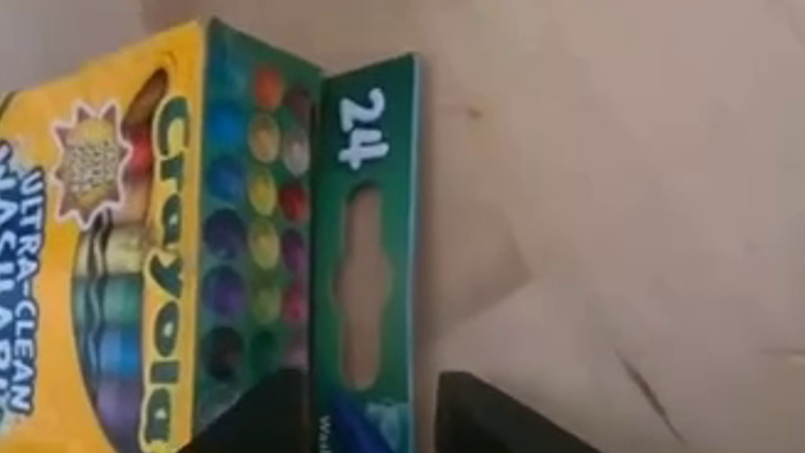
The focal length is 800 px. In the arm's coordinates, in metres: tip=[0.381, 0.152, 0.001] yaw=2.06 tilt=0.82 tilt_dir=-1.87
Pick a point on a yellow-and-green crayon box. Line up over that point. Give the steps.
Yellow-and-green crayon box: pixel (87, 242)
Going straight down, the gripper lands at: (398, 401)
Offset right in the image ≈ -0.038 m
Offset up in the image ≈ 0.022 m
Image right, in the arm's axes = (cos(yaw), sin(yaw)) = (cos(2.06), sin(2.06)) = (-0.470, 0.883)
Image up, in the arm's axes = (-sin(yaw), cos(yaw)) = (-0.883, -0.470)
Move = offset right * image right + offset up * image up = -0.038 * (-0.470, 0.883) + 0.022 * (-0.883, -0.470) = (-0.002, -0.044) m
Target = tip + move = (0.381, 0.152) + (-0.002, -0.044) = (0.379, 0.108) m
Length of the move = sqrt((-0.002)^2 + (-0.044)^2) = 0.044 m
Lined up before the move (within 0.02 m)? 0.044 >= 0.02, so no
